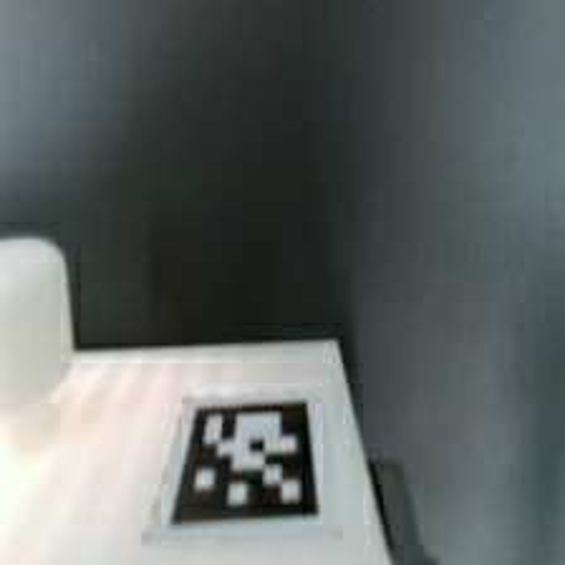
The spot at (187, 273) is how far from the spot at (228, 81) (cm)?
About 2.4 centimetres.
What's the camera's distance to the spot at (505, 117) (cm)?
About 8.0 centimetres.
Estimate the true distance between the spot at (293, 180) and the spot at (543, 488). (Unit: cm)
About 7.1 centimetres.
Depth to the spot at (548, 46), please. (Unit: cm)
About 7.7 centimetres.
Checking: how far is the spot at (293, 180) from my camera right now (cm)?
About 8.2 centimetres.
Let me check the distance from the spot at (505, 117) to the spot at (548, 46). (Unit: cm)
About 1.1 centimetres.
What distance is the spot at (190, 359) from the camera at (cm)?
About 8.6 centimetres.
